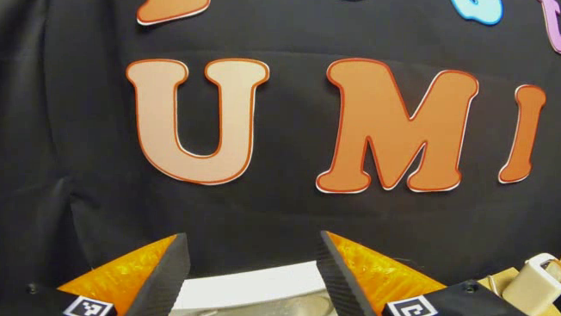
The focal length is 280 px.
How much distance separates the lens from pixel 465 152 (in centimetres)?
55.5

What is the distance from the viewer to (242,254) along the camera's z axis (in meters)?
0.655

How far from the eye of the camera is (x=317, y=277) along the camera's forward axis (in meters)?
0.269

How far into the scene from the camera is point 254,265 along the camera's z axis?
2.177 ft

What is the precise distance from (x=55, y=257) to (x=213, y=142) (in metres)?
0.624

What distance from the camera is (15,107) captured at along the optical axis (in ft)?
1.398

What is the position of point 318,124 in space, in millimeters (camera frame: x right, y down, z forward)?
(78, -75, 546)

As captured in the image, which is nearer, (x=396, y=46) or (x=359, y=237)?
(x=396, y=46)

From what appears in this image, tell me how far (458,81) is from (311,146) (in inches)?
14.94

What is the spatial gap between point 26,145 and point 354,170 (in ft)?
2.623

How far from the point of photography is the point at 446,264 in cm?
64.7

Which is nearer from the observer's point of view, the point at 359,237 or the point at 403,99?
the point at 403,99

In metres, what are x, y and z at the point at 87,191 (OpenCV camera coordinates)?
(-0.547, 0.130, 0.648)

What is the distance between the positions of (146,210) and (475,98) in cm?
89.2

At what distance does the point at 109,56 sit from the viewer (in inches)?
21.51

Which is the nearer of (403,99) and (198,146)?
(403,99)

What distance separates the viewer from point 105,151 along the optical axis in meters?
0.623
